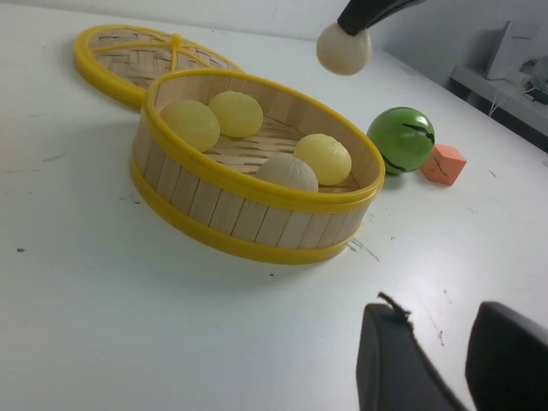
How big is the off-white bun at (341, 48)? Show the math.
True size ≈ 5.1 cm
Edge pixels: (317, 43), (370, 55)
Size in the image = sqrt((370 - 317)^2 + (55 - 43)^2) = 54 px
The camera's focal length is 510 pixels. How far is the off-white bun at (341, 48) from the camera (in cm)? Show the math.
Distance from the camera = focal length * true size / size in the image = 510 * 5.1 / 54 = 48.2 cm
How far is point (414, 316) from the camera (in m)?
0.41
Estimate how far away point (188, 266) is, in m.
0.37
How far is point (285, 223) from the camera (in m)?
0.38
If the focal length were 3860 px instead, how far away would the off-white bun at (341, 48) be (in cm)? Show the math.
Distance from the camera = focal length * true size / size in the image = 3860 * 5.1 / 54 = 364.6 cm
